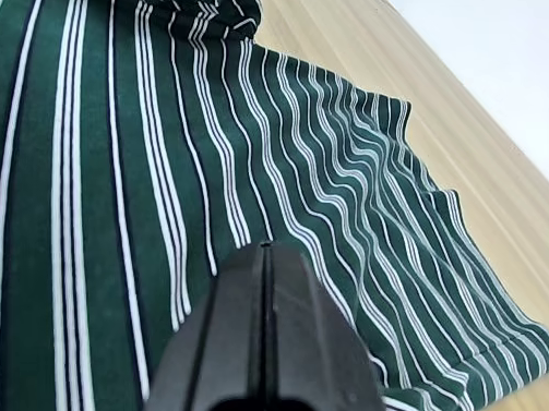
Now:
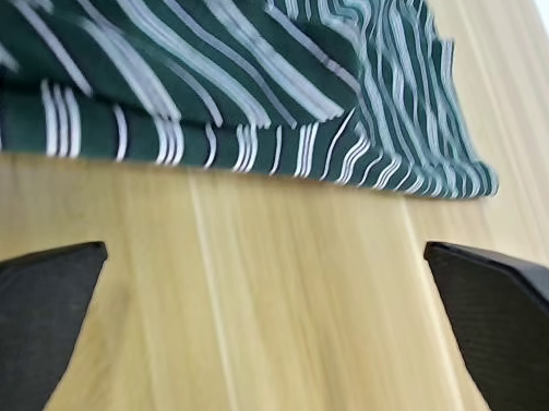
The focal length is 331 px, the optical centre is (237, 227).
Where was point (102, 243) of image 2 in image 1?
moved
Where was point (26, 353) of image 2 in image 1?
on the gripper
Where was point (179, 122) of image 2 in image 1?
moved
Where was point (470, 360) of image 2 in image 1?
on the gripper
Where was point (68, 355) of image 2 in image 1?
on the gripper
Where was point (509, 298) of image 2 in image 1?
on the gripper
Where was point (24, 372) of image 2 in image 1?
on the gripper
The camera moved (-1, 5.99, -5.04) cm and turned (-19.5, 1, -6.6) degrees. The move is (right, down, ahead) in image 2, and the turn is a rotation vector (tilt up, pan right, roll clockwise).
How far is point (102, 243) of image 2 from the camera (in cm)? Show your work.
Same point in image 1: it moved, so can't triangulate
Estimated depth ≈ 9.6 cm
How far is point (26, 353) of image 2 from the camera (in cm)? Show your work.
Same point in image 1: it moves with the camera, so can't triangulate
Estimated depth ≈ 6.7 cm
